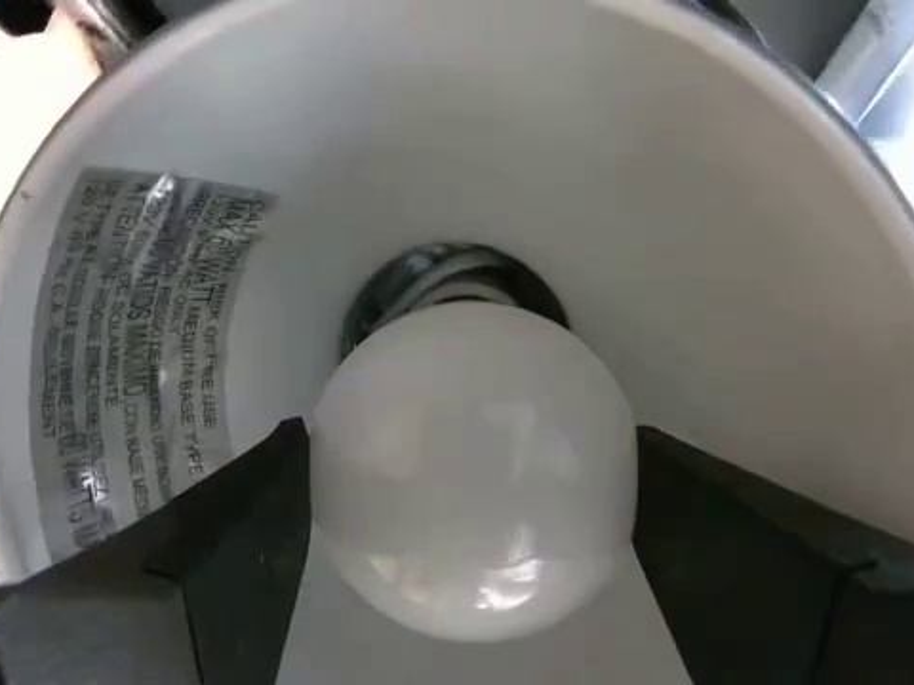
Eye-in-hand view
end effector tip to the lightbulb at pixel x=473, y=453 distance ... 1.9 centimeters.
